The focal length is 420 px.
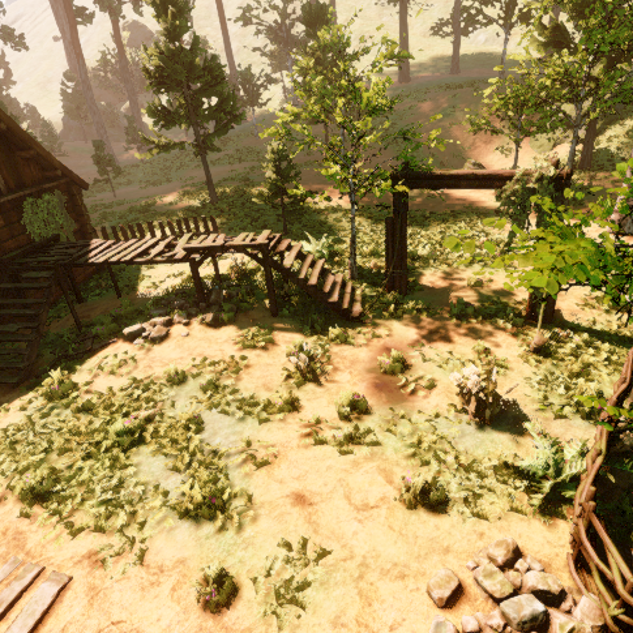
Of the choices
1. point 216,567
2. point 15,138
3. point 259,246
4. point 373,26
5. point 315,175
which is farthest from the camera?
point 373,26

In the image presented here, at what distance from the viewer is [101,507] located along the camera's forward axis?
257 inches

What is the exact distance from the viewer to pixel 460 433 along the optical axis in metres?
7.32

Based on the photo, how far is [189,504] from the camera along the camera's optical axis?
20.4ft

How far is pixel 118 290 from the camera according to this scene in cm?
1387

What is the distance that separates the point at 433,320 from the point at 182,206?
15.9 meters

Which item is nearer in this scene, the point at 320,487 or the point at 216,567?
the point at 216,567

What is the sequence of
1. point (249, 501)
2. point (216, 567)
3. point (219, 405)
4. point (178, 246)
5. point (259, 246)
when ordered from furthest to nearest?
point (178, 246), point (259, 246), point (219, 405), point (249, 501), point (216, 567)

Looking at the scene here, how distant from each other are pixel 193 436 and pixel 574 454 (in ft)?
20.8

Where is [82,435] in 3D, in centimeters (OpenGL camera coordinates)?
(-444, -226, -783)

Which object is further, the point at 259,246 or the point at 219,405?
the point at 259,246

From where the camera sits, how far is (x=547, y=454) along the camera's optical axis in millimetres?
6461

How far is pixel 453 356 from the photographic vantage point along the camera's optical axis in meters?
9.61

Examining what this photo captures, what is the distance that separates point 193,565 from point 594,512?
5009mm

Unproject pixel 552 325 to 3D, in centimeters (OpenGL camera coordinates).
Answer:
(572, -23, -1020)

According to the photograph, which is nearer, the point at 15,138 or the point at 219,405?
the point at 219,405

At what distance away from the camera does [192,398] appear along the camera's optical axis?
872 cm

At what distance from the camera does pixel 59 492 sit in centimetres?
679

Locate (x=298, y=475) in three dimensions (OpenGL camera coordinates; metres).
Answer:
(-0.30, -2.62, -6.79)

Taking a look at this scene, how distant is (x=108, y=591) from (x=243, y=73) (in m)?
35.2

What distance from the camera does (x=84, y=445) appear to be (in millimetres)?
7603

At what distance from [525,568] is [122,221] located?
21930mm

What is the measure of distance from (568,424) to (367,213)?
14032 millimetres
